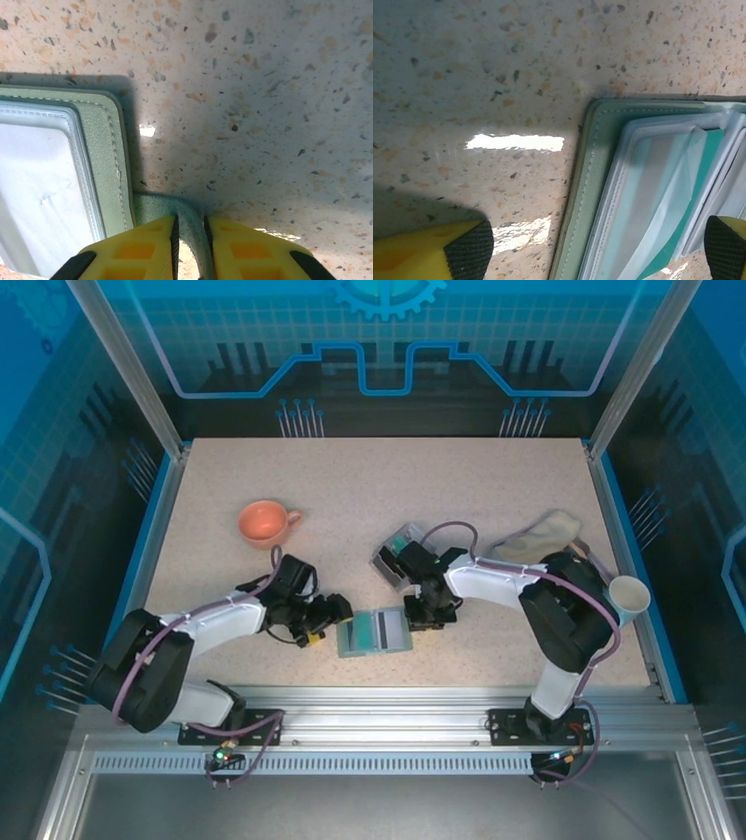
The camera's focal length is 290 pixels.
What is the Euclidean distance from the gripper fingertips to the translucent sleeves located at (651, 191)? No need to be exact. Reply in plain English. Answer: About 35 mm straight-line.
